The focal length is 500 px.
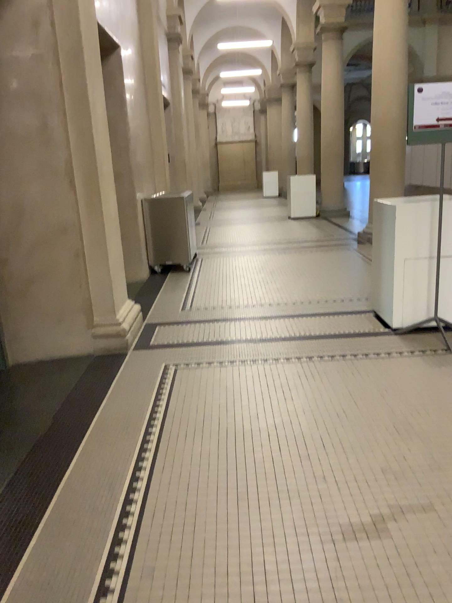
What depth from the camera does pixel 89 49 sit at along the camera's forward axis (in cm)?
352

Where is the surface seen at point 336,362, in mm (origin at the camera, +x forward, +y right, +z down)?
(3518, 767, 440)

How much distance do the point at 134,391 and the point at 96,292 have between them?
41.2 inches

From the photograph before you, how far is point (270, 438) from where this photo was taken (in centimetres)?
259

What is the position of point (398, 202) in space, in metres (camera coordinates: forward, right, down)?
(3.81, 1.29, -0.73)

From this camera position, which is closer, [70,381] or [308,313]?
[70,381]

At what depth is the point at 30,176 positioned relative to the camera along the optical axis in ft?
11.6

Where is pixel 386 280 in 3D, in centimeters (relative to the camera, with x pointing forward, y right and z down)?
(409, 129, -16)

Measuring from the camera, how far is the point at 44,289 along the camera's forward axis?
3.73 m

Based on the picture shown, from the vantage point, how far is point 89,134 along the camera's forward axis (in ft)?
11.9

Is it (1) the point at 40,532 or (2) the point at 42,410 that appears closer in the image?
(1) the point at 40,532

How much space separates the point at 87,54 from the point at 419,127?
7.75 ft

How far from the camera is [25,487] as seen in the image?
7.58 ft

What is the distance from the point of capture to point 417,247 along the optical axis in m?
3.82

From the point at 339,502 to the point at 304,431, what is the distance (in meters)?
0.58

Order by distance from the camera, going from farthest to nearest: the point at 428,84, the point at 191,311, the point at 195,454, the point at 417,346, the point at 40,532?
the point at 191,311 > the point at 417,346 > the point at 428,84 > the point at 195,454 > the point at 40,532

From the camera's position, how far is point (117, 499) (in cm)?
218

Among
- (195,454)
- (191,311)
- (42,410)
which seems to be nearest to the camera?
(195,454)

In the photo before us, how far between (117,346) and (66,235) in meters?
0.95

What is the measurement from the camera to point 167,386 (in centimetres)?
327

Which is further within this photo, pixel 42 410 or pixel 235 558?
pixel 42 410

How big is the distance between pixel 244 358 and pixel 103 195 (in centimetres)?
163

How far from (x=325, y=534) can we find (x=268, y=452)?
596mm
